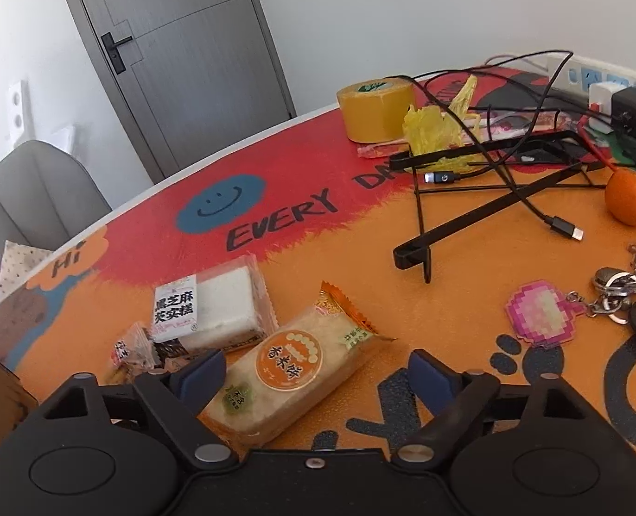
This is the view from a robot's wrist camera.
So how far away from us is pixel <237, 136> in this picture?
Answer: 1820mm.
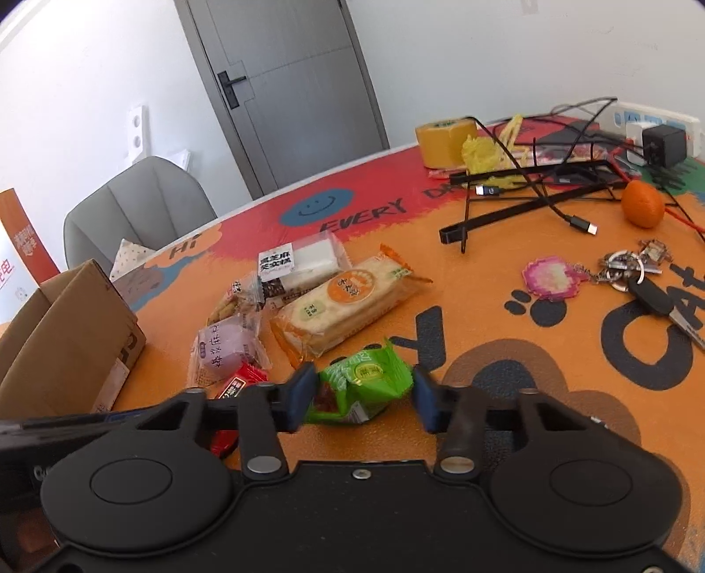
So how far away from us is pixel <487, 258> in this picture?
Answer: 232mm.
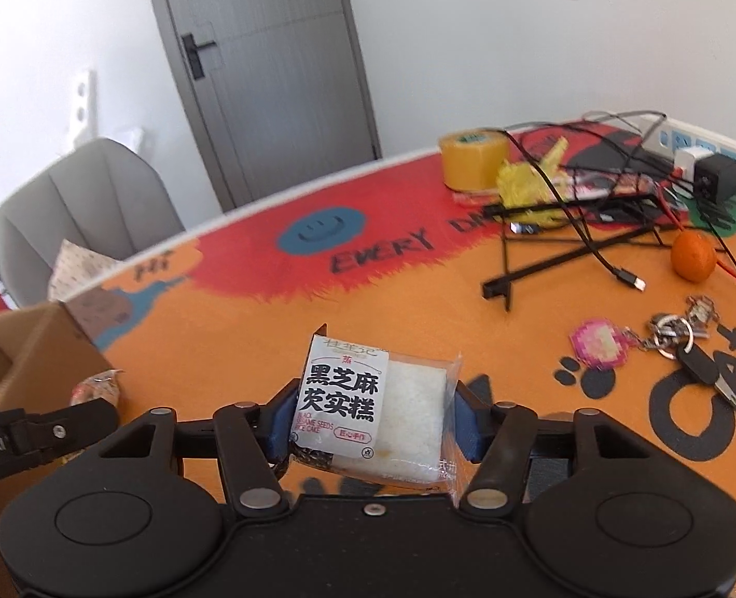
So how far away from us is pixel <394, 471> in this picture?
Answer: 108mm.
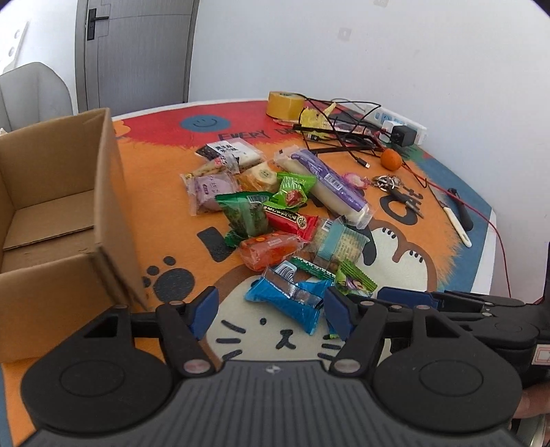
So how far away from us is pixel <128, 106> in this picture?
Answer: 1533mm.
